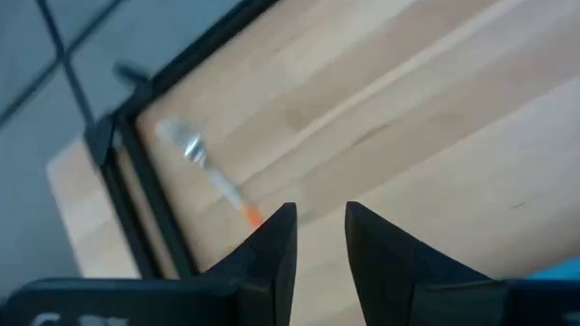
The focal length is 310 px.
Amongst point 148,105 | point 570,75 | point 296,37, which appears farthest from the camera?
point 148,105

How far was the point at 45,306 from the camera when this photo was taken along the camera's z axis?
0.118ft

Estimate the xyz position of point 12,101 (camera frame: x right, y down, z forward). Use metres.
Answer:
(-1.671, -0.373, 1.855)

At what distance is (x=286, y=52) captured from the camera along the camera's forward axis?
0.359 m

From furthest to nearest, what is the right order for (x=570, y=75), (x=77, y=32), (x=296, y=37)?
(x=77, y=32) → (x=296, y=37) → (x=570, y=75)

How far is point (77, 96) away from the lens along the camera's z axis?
65.45 inches

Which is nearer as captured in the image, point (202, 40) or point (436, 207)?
point (436, 207)

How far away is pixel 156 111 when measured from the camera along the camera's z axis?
16.62 inches

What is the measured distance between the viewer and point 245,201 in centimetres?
37.0

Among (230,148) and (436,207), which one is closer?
(436,207)

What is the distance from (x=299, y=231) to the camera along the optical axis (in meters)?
0.346

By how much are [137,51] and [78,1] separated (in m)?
0.546

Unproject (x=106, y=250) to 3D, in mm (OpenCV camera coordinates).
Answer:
(-262, 124, 442)

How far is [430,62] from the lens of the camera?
0.304m

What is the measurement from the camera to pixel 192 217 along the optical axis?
396 mm

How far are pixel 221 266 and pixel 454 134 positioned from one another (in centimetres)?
29.1

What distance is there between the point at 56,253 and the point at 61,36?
120.1 cm

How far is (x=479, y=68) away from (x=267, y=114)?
21.8cm

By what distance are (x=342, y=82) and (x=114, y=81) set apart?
1586 mm

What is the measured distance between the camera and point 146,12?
151.1 cm

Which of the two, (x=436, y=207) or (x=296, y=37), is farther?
(x=296, y=37)

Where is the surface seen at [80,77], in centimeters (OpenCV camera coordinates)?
(-112.3, -45.8, 166.1)

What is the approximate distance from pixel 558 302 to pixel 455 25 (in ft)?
1.073
